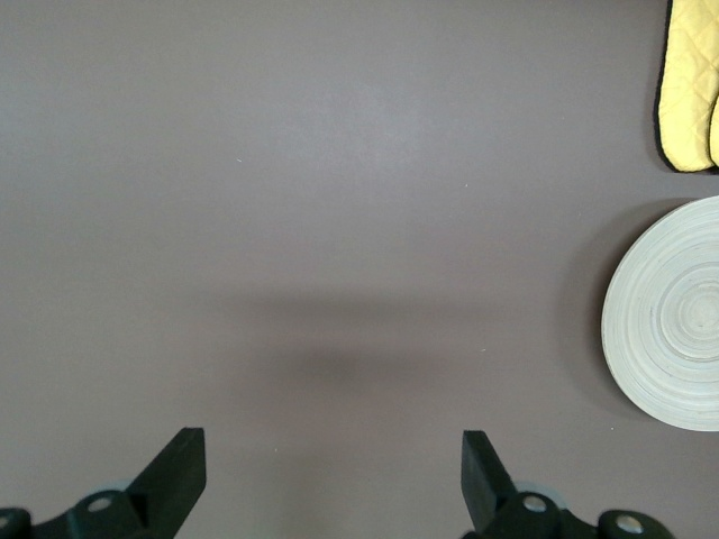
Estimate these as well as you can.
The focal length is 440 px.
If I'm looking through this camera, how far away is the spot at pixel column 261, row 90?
Roughly 0.519 m from the viewpoint.

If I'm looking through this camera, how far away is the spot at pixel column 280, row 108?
Roughly 0.521 m from the viewpoint.

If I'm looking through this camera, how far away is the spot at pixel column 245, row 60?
Roughly 0.514 m from the viewpoint.

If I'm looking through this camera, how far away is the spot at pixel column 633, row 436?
Roughly 0.584 m from the viewpoint.

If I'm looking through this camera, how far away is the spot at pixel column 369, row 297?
Roughly 0.553 m from the viewpoint.

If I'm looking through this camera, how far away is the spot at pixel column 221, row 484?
Roughly 0.603 m from the viewpoint.

